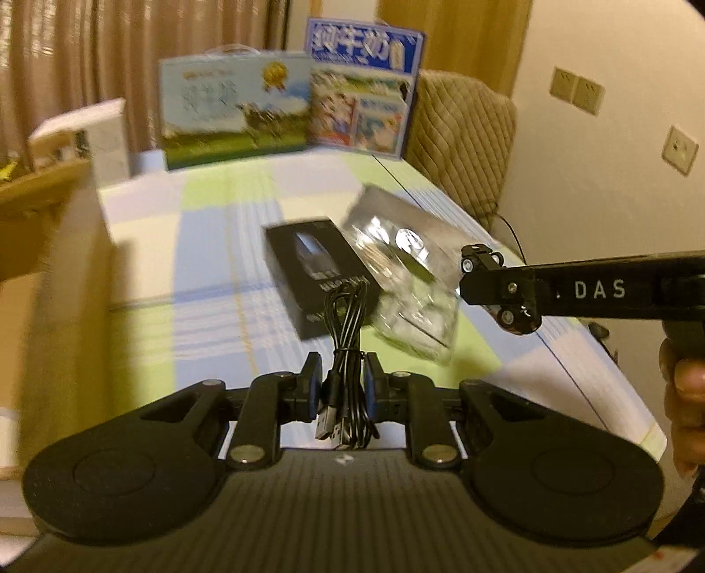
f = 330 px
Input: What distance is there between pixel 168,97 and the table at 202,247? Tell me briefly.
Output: roughly 28.9 cm
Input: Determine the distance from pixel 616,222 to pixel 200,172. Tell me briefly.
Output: Roughly 94.6 cm.
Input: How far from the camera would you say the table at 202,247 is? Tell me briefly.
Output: Looks like 37.0 cm.
